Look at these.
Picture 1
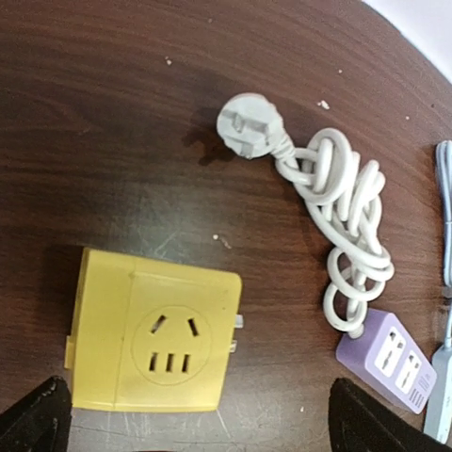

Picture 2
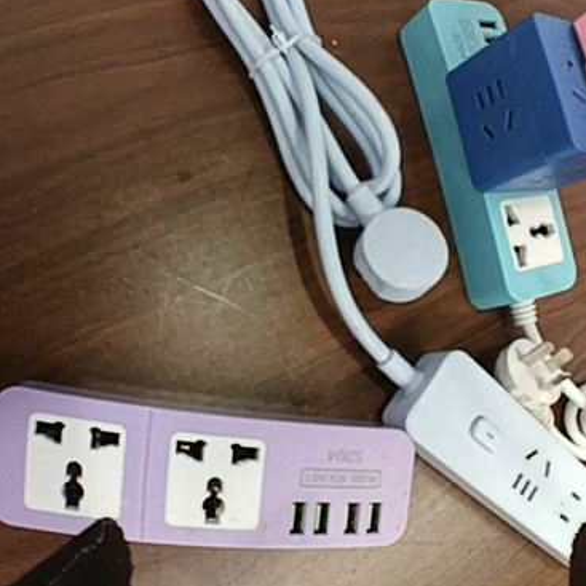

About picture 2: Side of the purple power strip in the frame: left.
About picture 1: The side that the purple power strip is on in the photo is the right.
